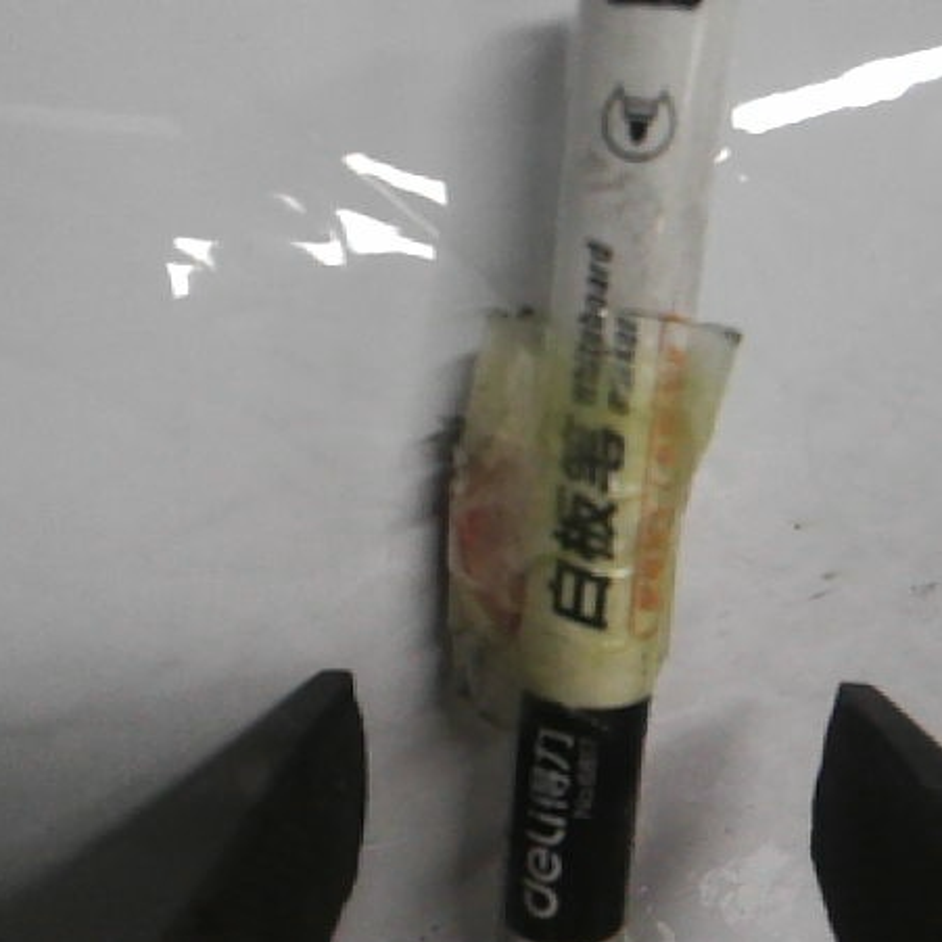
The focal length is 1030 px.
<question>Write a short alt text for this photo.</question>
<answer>A deli whiteboard marker with yellowed tape around it lies on a shiny pale surface between two dark gripper fingers.</answer>
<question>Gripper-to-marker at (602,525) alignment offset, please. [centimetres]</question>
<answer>0.1 cm right, 3.4 cm up</answer>
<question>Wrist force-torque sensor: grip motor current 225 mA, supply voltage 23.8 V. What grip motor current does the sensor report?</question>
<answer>The grip motor current is 225 mA.</answer>
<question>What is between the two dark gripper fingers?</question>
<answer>A whiteboard marker</answer>
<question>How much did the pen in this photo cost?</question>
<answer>The photo can't tell.</answer>
